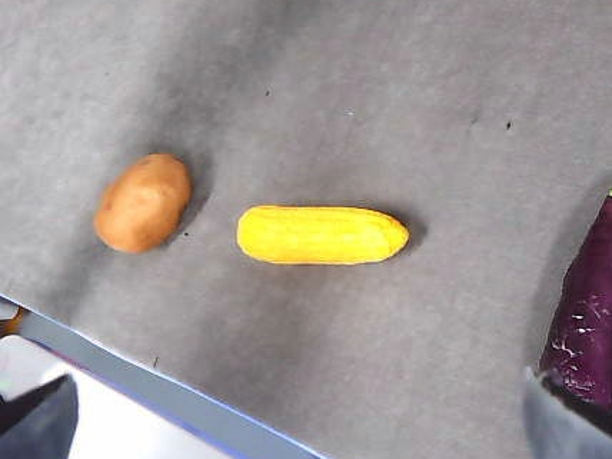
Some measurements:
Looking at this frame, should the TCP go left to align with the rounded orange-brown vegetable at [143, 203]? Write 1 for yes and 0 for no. 1
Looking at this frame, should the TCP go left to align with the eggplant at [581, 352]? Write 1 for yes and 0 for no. 0
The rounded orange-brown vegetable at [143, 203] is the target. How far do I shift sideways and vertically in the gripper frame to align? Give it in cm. left: 14 cm, down: 7 cm
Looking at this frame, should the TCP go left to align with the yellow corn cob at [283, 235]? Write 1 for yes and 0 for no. 1
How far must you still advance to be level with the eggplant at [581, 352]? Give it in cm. 20 cm
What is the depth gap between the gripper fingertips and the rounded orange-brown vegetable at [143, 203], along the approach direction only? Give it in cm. 41 cm
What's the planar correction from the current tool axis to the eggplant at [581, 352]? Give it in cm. right: 14 cm, down: 10 cm
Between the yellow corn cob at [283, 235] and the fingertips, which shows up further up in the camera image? the yellow corn cob at [283, 235]
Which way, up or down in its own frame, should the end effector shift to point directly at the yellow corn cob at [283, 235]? down
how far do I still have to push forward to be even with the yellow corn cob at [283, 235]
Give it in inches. 13 in
